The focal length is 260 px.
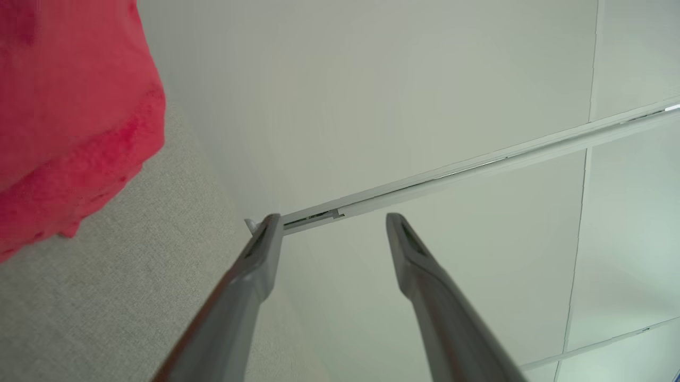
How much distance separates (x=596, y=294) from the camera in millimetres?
1064

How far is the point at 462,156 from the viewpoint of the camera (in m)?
0.741

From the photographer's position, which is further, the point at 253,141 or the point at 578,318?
the point at 578,318

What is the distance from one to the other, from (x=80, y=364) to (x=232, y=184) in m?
0.613

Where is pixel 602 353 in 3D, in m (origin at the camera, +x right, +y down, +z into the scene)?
(1.347, 0.779, 1.261)

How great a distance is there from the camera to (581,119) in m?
0.721

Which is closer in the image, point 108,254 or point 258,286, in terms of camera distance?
point 258,286

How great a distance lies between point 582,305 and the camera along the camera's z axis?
1.085m

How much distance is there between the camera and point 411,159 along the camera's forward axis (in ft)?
2.399

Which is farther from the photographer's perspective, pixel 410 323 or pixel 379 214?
pixel 410 323

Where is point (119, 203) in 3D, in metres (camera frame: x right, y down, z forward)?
(-0.170, 0.001, 0.195)

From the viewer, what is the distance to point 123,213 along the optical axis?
196 mm

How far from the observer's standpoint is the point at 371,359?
1.073 m

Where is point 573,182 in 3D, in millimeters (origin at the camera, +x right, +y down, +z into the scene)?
(742, -65, 811)

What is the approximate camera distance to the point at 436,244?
0.859 metres

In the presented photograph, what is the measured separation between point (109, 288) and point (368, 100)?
2.030 feet

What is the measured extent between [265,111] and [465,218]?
0.669 meters

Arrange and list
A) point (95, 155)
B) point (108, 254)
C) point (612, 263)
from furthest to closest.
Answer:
point (612, 263) → point (108, 254) → point (95, 155)

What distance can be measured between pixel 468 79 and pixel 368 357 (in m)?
1.061

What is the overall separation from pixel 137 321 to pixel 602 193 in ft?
4.038

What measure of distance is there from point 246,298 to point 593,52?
3.232 ft

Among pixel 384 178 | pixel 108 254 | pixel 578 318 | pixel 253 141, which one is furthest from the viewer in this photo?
pixel 578 318

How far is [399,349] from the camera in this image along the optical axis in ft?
3.488
